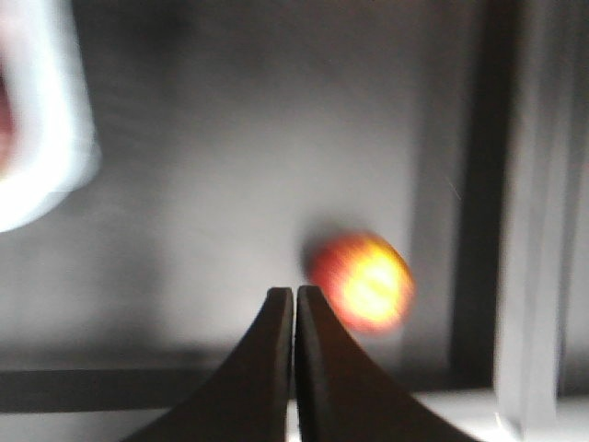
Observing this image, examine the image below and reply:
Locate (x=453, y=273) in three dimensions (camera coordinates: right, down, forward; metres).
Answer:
(0.135, 0.055, 0.394)

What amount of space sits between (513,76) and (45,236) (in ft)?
1.218

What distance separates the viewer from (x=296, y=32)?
1.242 feet

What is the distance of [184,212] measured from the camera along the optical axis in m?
0.369

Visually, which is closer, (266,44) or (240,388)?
(240,388)

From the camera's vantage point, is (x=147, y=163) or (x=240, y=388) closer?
(x=240, y=388)

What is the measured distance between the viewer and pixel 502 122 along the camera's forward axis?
0.344m

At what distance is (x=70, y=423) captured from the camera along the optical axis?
28.8cm

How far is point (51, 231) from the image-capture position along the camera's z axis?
0.354 metres

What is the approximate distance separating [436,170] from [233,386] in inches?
14.12

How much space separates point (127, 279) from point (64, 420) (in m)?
0.108

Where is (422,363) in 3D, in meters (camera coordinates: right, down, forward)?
(0.110, 0.131, 0.395)

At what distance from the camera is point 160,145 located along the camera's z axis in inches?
14.34

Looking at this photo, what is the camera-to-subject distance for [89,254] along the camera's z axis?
1.177 ft

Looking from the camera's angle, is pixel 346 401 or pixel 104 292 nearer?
pixel 346 401

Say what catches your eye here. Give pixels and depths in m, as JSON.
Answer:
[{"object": "blurred red apple", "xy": [361, 281], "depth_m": 0.315}]

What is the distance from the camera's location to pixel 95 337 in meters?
0.360

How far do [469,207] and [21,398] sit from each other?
13.87 inches
